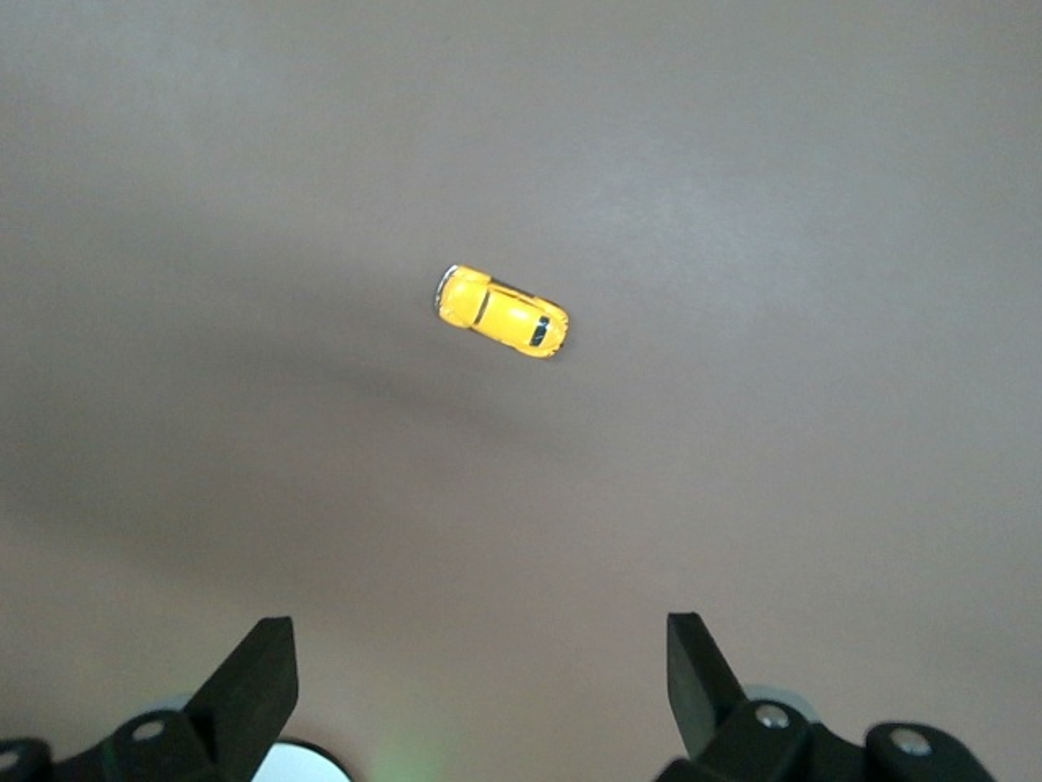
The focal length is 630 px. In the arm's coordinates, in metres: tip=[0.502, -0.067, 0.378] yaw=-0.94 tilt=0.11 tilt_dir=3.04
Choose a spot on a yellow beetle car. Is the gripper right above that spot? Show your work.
Yellow beetle car: at (472, 300)
Where the gripper would land: (541, 374)
Offset right in the picture ≈ -0.052 m
Offset up in the picture ≈ 0.065 m
Picture right, in the arm's axes = (cos(yaw), sin(yaw)) = (cos(-0.94), sin(-0.94)) = (0.590, -0.808)
Picture up, in the arm's axes = (-sin(yaw), cos(yaw)) = (0.808, 0.590)
Move = offset right × picture right + offset up × picture up = -0.052 × (0.590, -0.808) + 0.065 × (0.808, 0.590) = (0.022, 0.080) m
Target = tip + move = (0.502, -0.067) + (0.022, 0.080) = (0.524, 0.013) m
Distance to move = √(0.022² + 0.080²) = 0.083 m
Lined up (within 0.02 m)? 0.083 ≥ 0.02, so no
